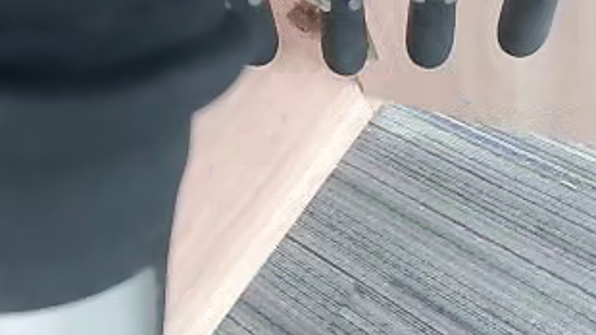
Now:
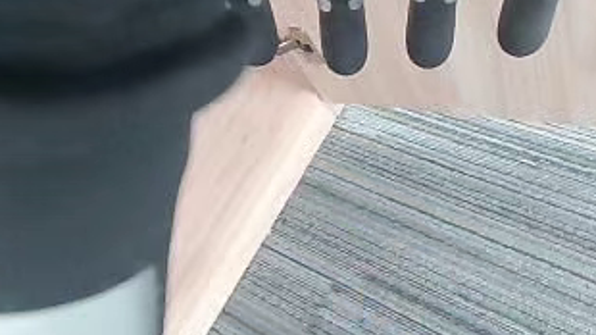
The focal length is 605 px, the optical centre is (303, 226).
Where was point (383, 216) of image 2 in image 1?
[415, 222]
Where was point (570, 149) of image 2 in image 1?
out of view
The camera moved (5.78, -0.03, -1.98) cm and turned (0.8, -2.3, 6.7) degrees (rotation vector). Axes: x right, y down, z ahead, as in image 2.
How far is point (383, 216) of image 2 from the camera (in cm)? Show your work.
Same point in image 1: (415, 222)
Lens distortion: small
Corrected for the turn = (415, 222) rotated by (-0.8, 2.3, -6.7) degrees = (439, 216)
Disparity in x = 439 - 383 = 56 px
Pixels from centre = 439 - 303 = 136 px
Depth = (focal length × move right - pixels from centre × move ahead) / disparity = (605 × 5.78 - 136 × (-1.98)) / 56 = (3496.9 - (-269.28)) / 56 = 3766.18 / 56 = 67.3 cm
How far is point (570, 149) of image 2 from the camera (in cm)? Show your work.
Same point in image 1: out of view, so can't triangulate
Depth by eye ≈ 63.0 cm
